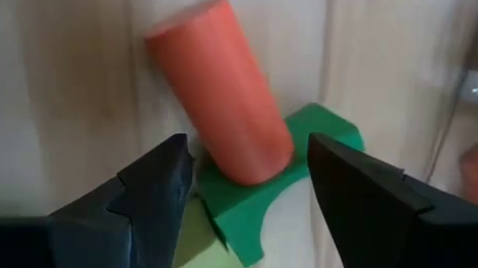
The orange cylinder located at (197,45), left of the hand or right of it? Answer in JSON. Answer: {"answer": "left"}
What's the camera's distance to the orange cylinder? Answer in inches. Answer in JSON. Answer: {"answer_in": 3.6}
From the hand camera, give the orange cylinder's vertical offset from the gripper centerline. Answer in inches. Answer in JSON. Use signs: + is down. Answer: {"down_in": -1.4}
